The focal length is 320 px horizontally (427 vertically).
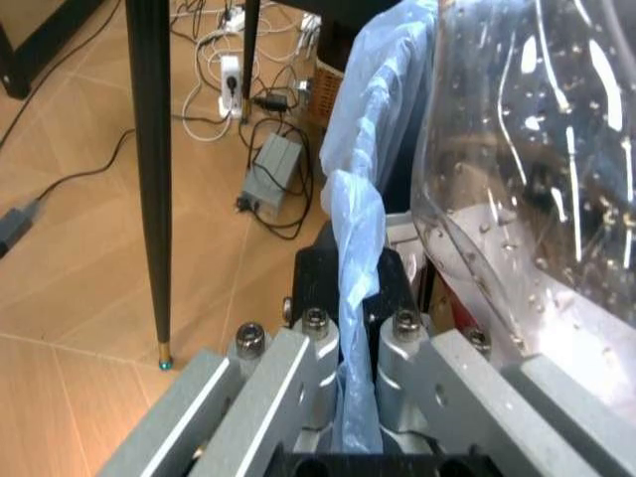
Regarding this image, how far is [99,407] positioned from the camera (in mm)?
753

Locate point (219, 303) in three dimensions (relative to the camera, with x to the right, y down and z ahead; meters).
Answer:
(-0.281, 0.138, 0.926)

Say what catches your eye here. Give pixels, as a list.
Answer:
- light-blue bag (362, 190)
- clear plastic bottle (526, 169)

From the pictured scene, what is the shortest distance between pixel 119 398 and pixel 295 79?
1.155 meters

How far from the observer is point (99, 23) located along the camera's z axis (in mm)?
1435

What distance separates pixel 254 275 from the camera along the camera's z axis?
0.987 meters

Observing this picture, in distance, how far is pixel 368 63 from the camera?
0.130m

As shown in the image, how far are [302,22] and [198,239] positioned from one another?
1141 mm

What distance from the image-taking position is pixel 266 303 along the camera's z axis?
3.122 ft

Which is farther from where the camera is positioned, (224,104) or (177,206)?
(224,104)

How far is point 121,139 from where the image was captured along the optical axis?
114.2 cm

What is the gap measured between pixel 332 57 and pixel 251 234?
0.491 meters

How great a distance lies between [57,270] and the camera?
2.902 ft

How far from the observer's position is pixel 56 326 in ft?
2.687

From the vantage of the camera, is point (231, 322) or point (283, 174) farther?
point (283, 174)

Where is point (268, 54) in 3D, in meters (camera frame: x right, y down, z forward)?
(-0.228, -0.666, 1.532)

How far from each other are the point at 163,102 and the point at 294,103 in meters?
1.023

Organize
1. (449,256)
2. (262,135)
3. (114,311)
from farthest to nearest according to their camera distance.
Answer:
(262,135) > (114,311) > (449,256)
